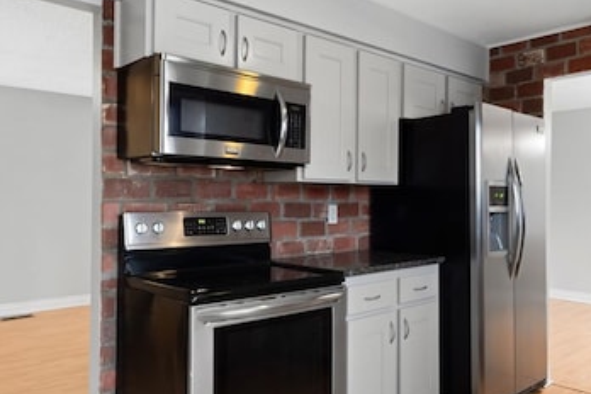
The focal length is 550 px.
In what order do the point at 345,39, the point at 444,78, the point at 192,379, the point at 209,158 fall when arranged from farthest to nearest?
the point at 444,78
the point at 345,39
the point at 209,158
the point at 192,379

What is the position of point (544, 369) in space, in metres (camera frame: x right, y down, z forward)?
(1.60, 1.11, 3.36)

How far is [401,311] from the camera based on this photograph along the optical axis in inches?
110

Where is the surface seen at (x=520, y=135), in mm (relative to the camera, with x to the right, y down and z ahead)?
(1350, -372, 3148)

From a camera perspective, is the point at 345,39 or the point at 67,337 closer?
the point at 345,39

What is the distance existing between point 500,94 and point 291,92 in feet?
6.27

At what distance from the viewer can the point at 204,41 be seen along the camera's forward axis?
7.99 feet

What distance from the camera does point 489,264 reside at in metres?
2.92

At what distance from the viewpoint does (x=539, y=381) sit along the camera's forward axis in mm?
3309

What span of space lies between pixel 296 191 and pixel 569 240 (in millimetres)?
4492

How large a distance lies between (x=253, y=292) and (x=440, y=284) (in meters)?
1.32

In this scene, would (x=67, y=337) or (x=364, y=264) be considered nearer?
(x=364, y=264)

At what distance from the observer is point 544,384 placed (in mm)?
3402

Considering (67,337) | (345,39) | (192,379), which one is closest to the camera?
(192,379)

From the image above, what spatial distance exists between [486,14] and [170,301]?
7.97 ft

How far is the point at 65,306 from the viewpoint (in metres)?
6.24

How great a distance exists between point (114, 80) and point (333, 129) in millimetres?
1064

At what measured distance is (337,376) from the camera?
7.96 ft

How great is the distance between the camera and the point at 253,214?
2875 millimetres

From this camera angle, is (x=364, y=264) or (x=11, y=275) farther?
(x=11, y=275)

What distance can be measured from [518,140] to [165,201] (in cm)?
201

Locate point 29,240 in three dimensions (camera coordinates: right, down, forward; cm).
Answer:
(-267, 44, 603)

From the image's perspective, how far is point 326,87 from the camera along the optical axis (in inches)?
113
